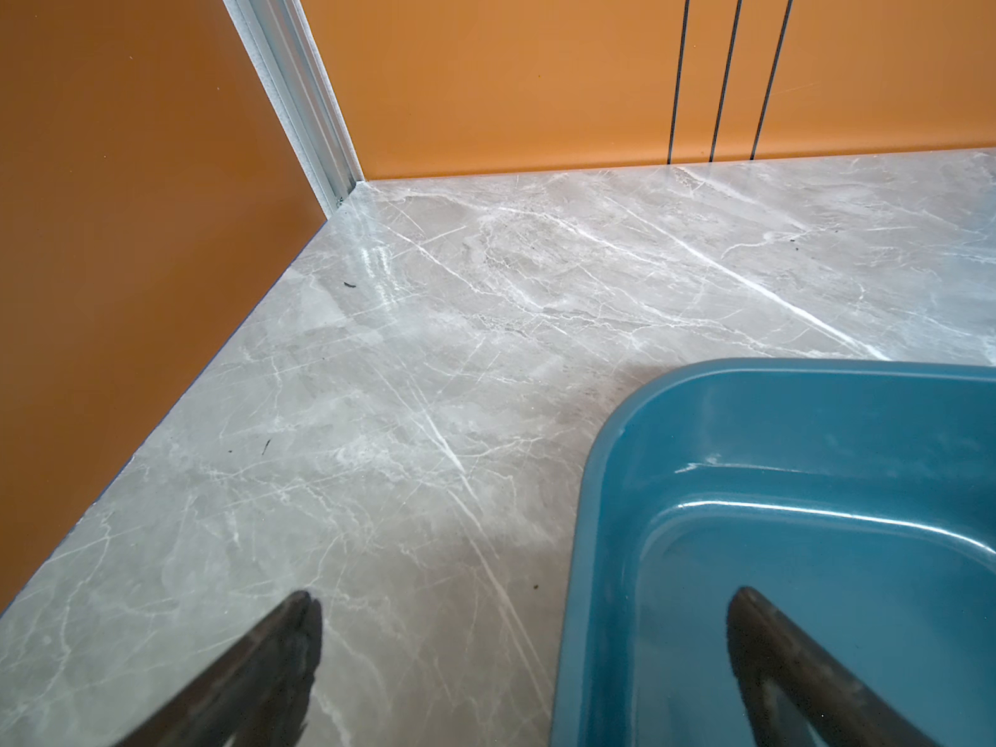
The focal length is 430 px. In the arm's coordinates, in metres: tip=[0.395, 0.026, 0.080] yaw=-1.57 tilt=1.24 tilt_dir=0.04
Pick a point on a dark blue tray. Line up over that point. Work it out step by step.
Dark blue tray: at (924, 503)
Going straight down, the gripper lands at: (542, 684)
Error right in the picture ≈ 0.136 m
Error up in the picture ≈ 0.043 m
Picture right, in the arm's axes = (cos(yaw), sin(yaw)) = (cos(-1.57), sin(-1.57)) = (0.001, -1.000)
Picture up, in the arm's axes = (-sin(yaw), cos(yaw)) = (1.000, 0.001)
Move = error right × picture right + error up × picture up = 0.136 × (0.001, -1.000) + 0.043 × (1.000, 0.001) = (0.043, -0.136) m
Target = tip + move = (0.395, 0.026) + (0.043, -0.136) = (0.438, -0.110) m
Distance to move = √(0.043² + (-0.136)²) = 0.143 m
Lined up before the move (within 0.02 m)? 0.143 ≥ 0.02, so no
